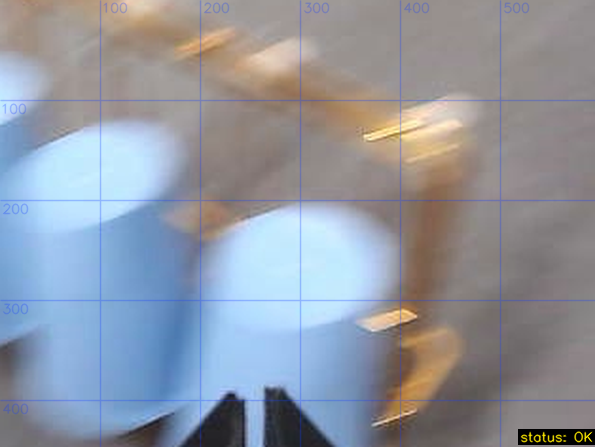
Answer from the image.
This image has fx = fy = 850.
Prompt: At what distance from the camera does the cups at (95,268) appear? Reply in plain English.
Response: The depth of the cups at (95,268) is 0.310 meters.

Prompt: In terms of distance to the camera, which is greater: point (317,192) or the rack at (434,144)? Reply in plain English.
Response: From the camera's viewpoint, the farther of point (317,192) and the rack at (434,144) is point (317,192).

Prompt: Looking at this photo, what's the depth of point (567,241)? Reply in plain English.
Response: Point (567,241) is at a depth of 0.503 meters.

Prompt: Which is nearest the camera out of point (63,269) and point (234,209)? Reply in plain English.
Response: Depth-wise, of point (63,269) and point (234,209), the nearer is point (63,269).

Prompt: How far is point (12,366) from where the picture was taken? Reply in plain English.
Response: The distance from the camera to point (12,366) is 0.433 meters.

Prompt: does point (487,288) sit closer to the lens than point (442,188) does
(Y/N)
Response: N

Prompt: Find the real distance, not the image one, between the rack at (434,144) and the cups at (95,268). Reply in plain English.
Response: The vector from the rack at (434,144) to the cups at (95,268) has a length of 0.130 meters.

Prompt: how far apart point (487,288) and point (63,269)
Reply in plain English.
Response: The vector from point (487,288) to point (63,269) has a length of 0.252 meters.

